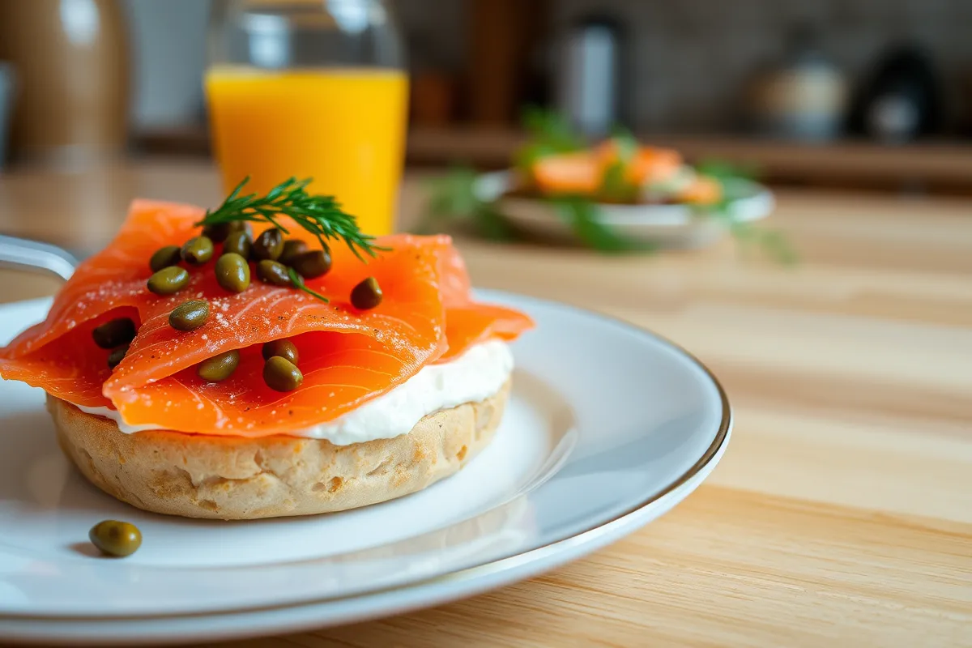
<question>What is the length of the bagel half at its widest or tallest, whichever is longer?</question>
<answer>It measures roughly 91 millimetres.</answer>
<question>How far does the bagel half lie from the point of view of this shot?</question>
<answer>316 millimetres, roughly.</answer>
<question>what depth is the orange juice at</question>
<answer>523 millimetres.</answer>
